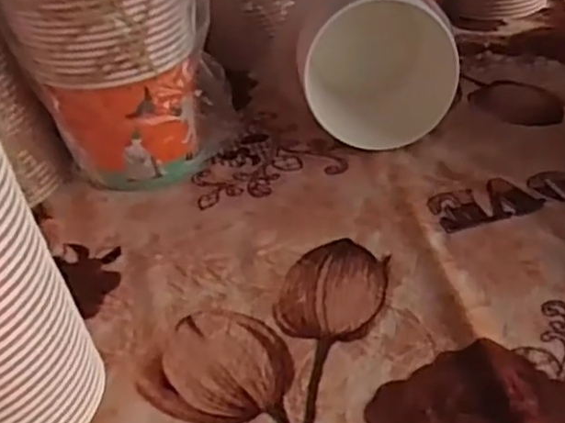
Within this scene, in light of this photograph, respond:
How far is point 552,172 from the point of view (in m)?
0.688

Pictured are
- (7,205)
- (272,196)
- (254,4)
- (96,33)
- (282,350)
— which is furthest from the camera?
(254,4)

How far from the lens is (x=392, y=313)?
0.570 m

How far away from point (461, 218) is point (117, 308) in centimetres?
32.3

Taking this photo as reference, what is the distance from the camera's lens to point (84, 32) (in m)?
0.673

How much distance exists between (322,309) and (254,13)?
1.657 ft

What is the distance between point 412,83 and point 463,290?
0.380 metres

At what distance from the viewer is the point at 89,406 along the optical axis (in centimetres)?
54.7

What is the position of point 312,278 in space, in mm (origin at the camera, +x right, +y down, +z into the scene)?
(27, 60, 624)

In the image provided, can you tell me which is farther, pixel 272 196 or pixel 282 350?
pixel 272 196

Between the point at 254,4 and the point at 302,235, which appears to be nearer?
the point at 302,235

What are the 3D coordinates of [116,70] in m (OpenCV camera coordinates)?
(-0.154, -0.133, 0.704)

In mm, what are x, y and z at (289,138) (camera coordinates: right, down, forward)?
(10, -86, 843)

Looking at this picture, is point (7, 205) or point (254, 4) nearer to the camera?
point (7, 205)

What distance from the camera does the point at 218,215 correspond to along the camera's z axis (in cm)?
73.3

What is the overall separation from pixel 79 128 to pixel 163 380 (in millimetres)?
303

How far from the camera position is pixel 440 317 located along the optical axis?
555 mm

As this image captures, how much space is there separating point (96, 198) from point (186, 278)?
0.193 metres

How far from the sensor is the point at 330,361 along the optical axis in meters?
0.539

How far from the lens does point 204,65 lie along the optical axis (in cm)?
78.6

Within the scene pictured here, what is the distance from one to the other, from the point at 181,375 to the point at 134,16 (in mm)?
333

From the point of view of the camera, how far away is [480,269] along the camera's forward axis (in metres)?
0.594

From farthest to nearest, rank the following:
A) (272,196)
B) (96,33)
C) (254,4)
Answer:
(254,4)
(272,196)
(96,33)
